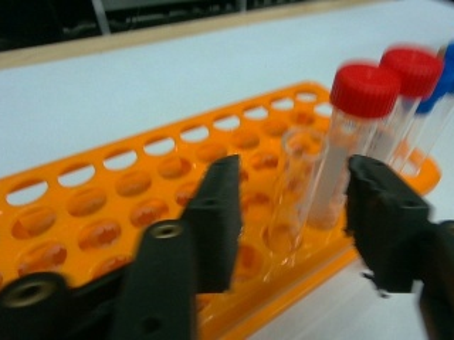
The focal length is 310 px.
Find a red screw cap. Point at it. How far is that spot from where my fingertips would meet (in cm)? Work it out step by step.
Where the fingertips would meet: at (293, 190), depth ~ 11.4 cm
Red screw cap: at (365, 88), depth ~ 9.1 cm
Ahead = object depth - fingertip depth = 9.1 - 11.4 = -2.3 cm
Right of the fingertips ~ 2.0 cm
Down from the fingertips ~ -3.2 cm
Straight-line distance = sqrt(ahead**2 + right**2 + down**2) = sqrt((-2.3)**2 + 2.0**2 + (-3.2)**2) = 4.4 cm
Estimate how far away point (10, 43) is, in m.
1.50
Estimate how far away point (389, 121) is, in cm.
11.6
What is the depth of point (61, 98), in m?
0.29
